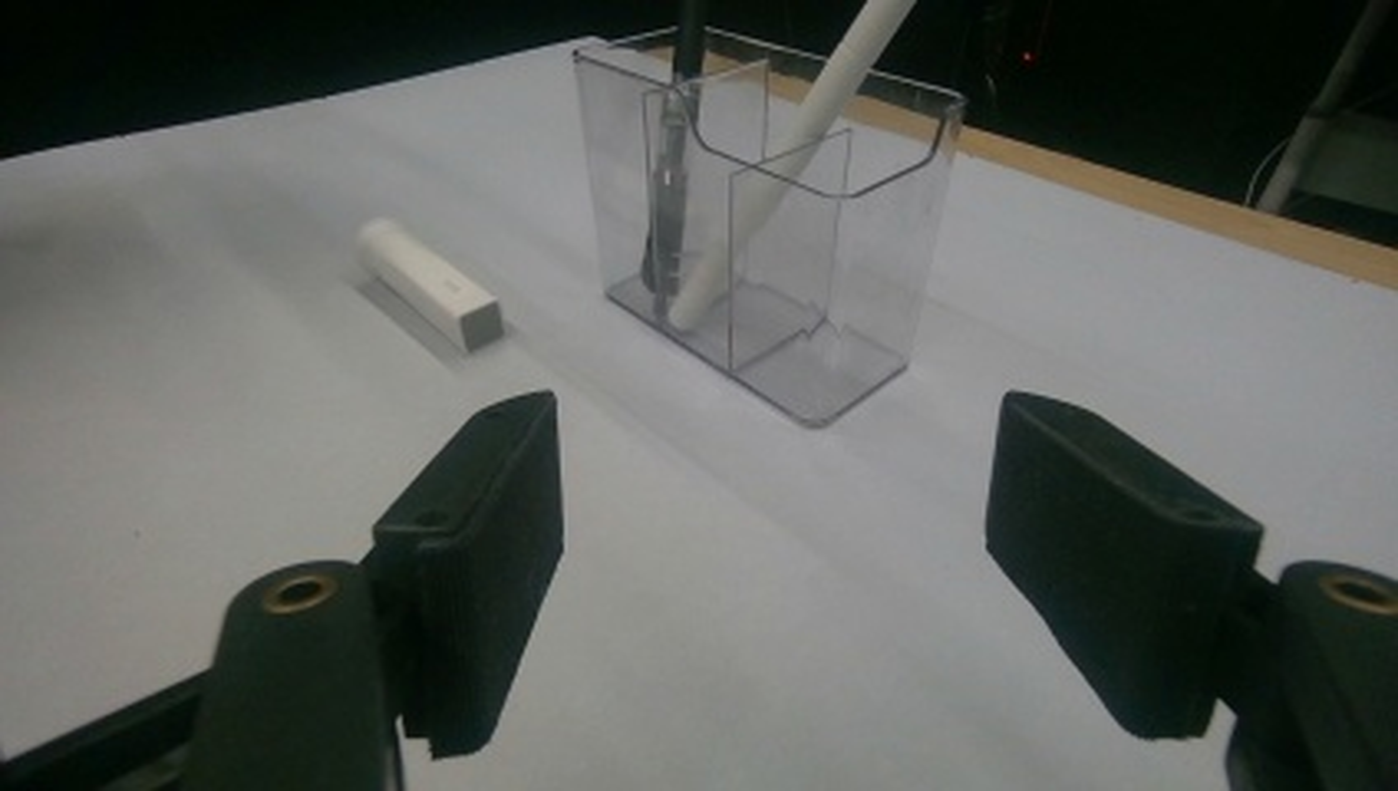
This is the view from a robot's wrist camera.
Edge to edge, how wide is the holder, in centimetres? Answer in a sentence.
For the holder, the width is 13.0 centimetres.
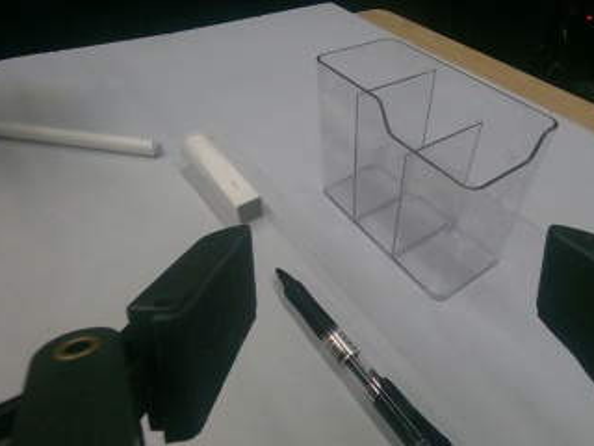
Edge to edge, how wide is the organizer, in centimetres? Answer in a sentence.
For the organizer, the width is 12.9 centimetres.
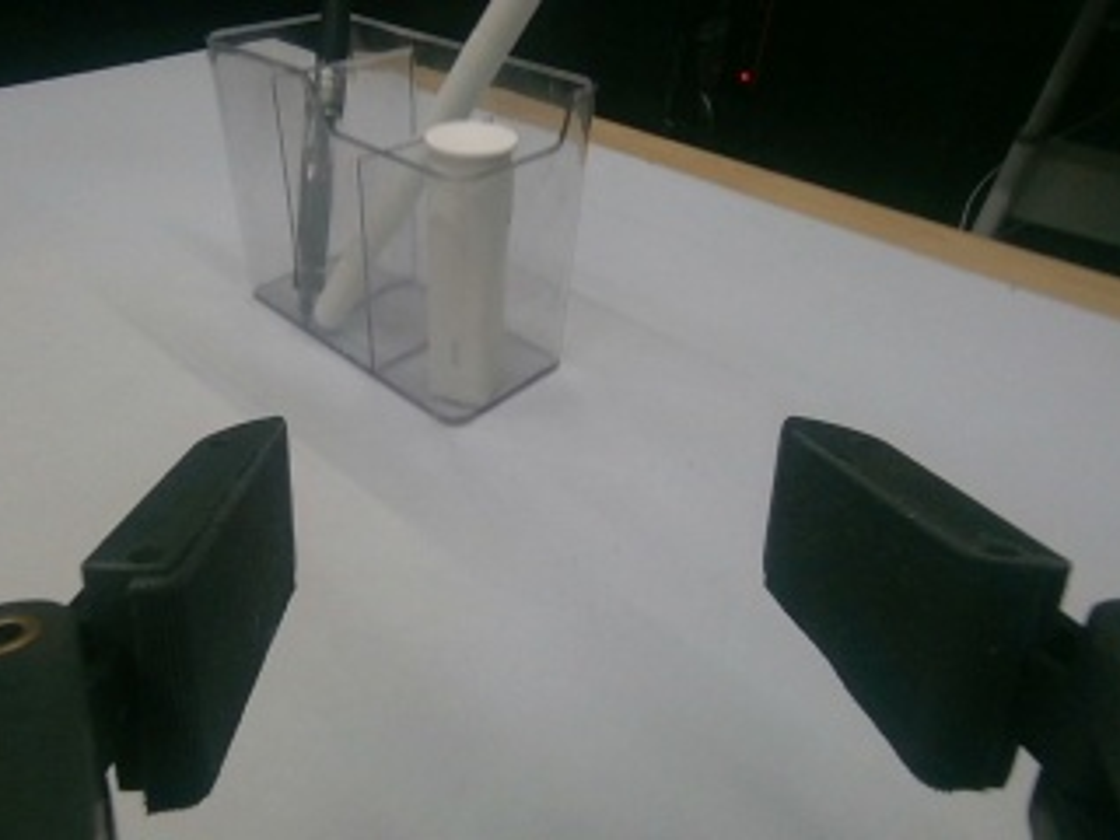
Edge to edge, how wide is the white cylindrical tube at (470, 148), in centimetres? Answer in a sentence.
For the white cylindrical tube at (470, 148), the width is 2.5 centimetres.
